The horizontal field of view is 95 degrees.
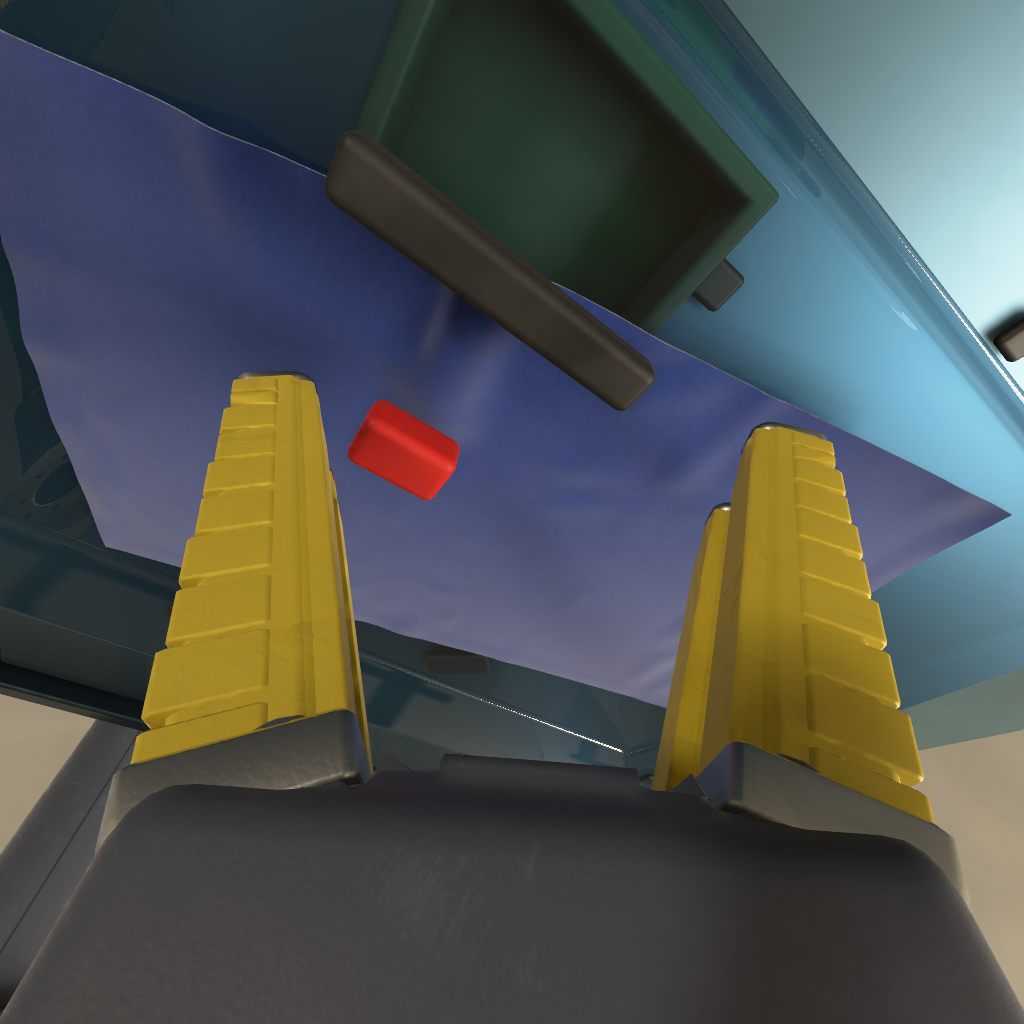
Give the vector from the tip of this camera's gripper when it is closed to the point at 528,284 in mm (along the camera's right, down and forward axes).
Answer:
(-1, -49, -12)

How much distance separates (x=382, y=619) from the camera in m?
0.347

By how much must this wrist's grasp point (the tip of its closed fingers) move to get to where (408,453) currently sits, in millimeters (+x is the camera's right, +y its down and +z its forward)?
(-41, -4, 14)

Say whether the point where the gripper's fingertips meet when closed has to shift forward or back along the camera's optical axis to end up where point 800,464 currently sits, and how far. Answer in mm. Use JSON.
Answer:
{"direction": "back", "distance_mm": 31}

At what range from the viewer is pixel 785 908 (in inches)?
1.77

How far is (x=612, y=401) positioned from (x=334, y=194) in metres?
0.098

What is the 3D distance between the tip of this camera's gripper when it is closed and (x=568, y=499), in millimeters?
100

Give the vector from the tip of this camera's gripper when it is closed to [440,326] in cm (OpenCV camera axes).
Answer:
(-3.2, -5.3, 3.0)

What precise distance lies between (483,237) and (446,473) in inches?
2.91

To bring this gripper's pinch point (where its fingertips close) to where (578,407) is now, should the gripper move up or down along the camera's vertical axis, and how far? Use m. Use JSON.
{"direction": "up", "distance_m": 0.029}

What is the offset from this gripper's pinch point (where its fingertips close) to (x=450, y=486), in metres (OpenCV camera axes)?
(-0.038, 0.003, 0.098)

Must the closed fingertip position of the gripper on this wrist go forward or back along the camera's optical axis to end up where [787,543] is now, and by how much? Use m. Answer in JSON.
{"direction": "back", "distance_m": 0.053}

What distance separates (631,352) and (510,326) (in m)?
0.040

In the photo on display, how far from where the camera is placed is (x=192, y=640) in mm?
65

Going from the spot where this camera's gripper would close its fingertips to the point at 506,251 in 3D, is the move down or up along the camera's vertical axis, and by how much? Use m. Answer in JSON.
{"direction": "up", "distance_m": 0.057}

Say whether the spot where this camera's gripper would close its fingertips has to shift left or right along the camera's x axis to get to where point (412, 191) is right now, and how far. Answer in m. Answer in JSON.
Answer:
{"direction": "left", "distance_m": 0.031}

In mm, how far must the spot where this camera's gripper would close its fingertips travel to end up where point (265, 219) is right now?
124

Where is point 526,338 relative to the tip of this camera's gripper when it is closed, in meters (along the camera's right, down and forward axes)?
(-0.001, -0.037, -0.002)

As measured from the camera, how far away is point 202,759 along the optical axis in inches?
2.04

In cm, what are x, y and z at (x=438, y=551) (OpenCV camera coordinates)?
(-4.5, 2.4, 28.4)
